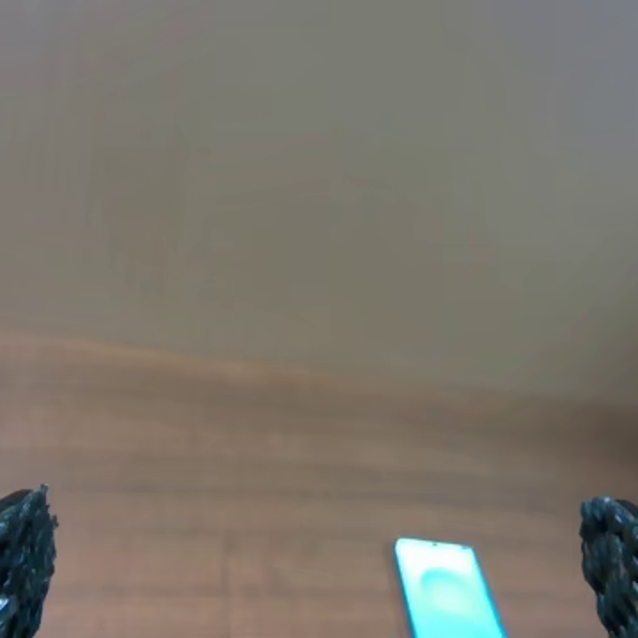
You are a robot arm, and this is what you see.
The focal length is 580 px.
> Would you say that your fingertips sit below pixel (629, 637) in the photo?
No.
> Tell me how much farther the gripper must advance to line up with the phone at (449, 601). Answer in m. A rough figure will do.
Approx. 0.22 metres.
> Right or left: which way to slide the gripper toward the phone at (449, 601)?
Right, judging by the image.
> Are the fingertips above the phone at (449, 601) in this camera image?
Yes.
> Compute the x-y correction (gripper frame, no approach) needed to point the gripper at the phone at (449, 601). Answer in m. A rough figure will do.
Go 0.09 metres to the right and 0.30 metres down.
